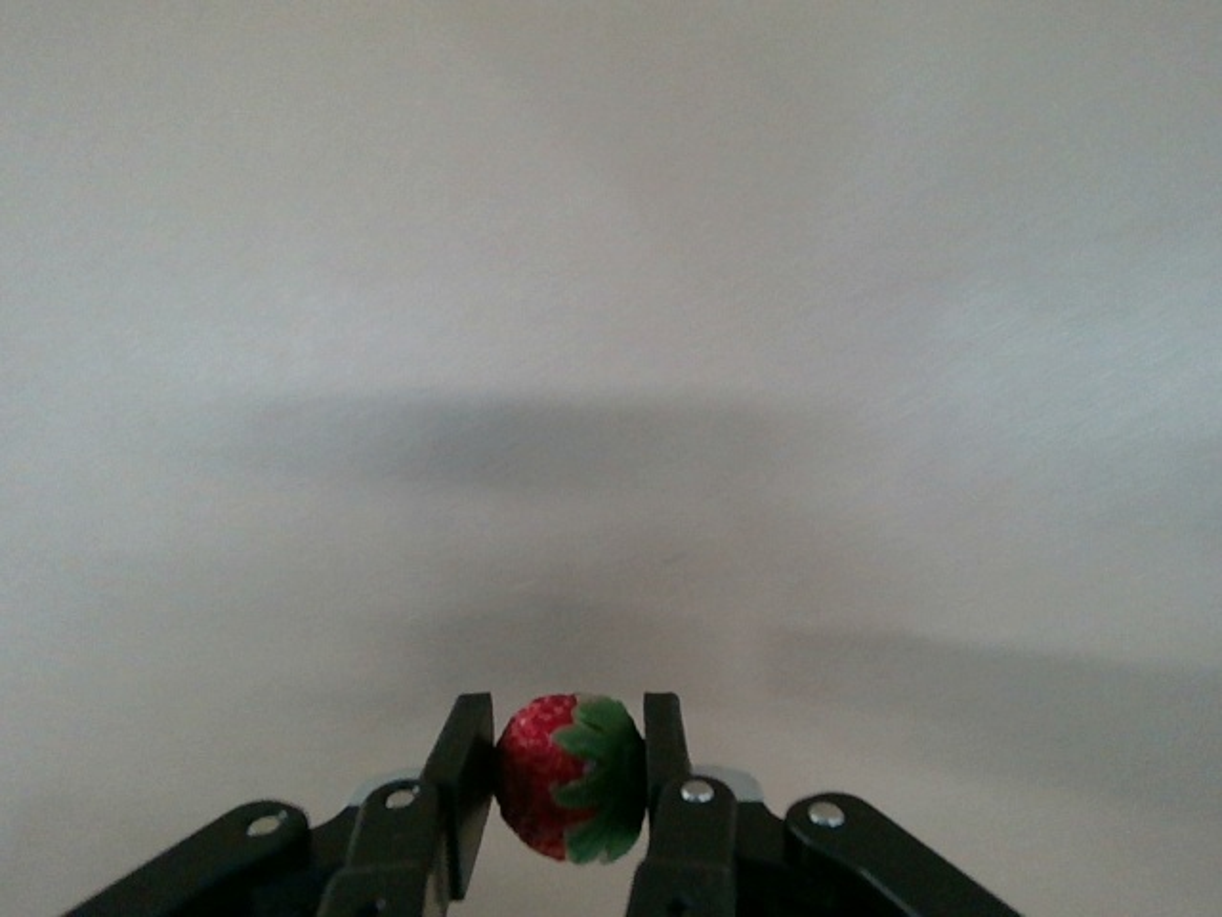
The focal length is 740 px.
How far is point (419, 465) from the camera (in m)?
0.270
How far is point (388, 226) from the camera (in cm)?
26.7
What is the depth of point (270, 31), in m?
0.272
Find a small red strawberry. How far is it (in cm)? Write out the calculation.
Position in the image: (569, 749)
Edge pixels: (570, 694), (570, 860)
Apparent size = 860 - 694 = 166 px
Actual size ≈ 3.0 cm
Depth = focal length · actual size / apparent size = 740 · 3.0 / 166 = 13.4 cm
